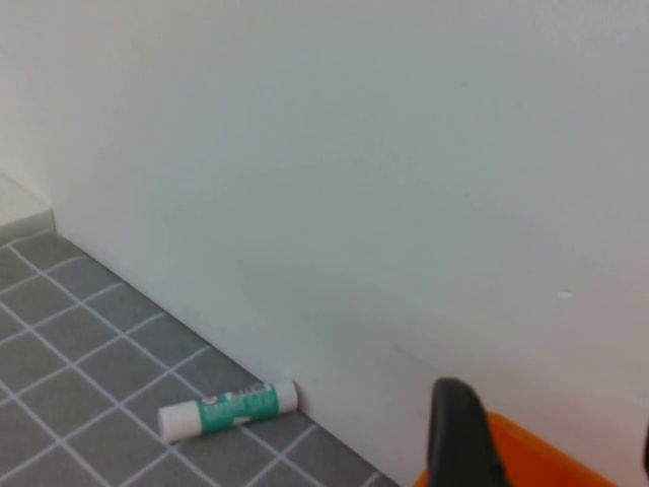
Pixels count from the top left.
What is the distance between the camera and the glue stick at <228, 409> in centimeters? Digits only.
36.2

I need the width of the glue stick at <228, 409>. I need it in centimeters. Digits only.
2.1

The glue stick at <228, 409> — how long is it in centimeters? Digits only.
8.2

